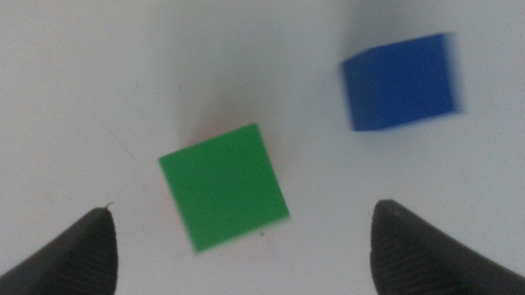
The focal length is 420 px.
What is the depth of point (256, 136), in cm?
20.3
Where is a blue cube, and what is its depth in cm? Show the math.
Position in the image: (398, 80)
Opposite edges: (348, 94), (451, 73)
Apparent size = sqrt((451 - 348)^2 + (94 - 73)^2) = 105 px
True size ≈ 6.4 cm
Depth = focal length * true size / apparent size = 420 * 6.4 / 105 = 25.6 cm
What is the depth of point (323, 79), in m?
0.299
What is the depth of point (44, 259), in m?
0.087
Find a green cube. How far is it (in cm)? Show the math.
Position in the image: (220, 174)
Opposite edges: (177, 205), (272, 168)
Apparent size = sqrt((272 - 177)^2 + (205 - 168)^2) = 102 px
True size ≈ 4.9 cm
Depth = focal length * true size / apparent size = 420 * 4.9 / 102 = 20.2 cm
